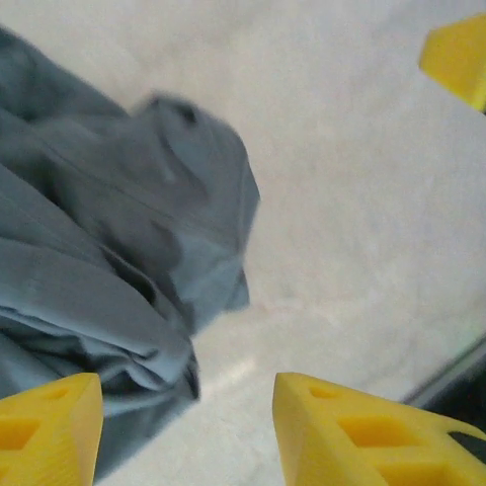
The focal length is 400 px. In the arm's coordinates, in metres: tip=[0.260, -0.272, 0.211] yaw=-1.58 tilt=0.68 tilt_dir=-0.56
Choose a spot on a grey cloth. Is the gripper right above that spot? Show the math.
Grey cloth: at (56, 235)
Going straight down, the gripper lands at: (93, 337)
Error right in the picture ≈ -0.018 m
Error up in the picture ≈ 0.054 m
Picture right, in the arm's axes = (cos(yaw), sin(yaw)) = (cos(-1.58), sin(-1.58)) = (-0.009, -1.000)
Picture up, in the arm's axes = (-sin(yaw), cos(yaw)) = (1.000, -0.009)
Move = error right · picture right + error up · picture up = -0.018 · (-0.009, -1.000) + 0.054 · (1.000, -0.009) = (0.054, 0.018) m
Goal = tip + move = (0.260, -0.272) + (0.054, 0.018) = (0.314, -0.254) m
Distance to move = √(0.054² + 0.018²) = 0.057 m
Lined up (within 0.02 m)? 0.057 ≥ 0.02, so no
